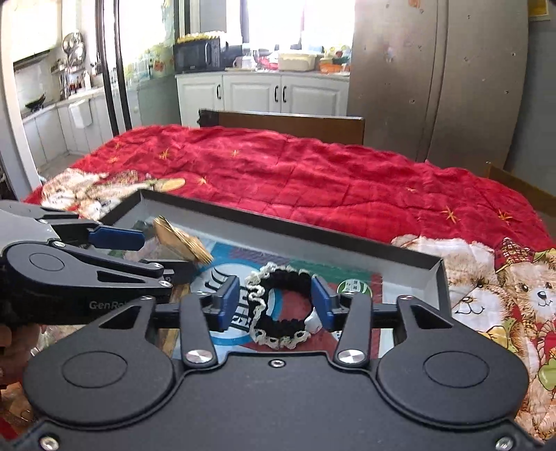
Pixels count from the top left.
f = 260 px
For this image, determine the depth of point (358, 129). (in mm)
581
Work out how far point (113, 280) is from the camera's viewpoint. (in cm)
10
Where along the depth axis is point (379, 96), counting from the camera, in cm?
106
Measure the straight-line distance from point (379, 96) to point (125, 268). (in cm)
125
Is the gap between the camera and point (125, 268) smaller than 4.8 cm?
No
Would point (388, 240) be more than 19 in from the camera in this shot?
No
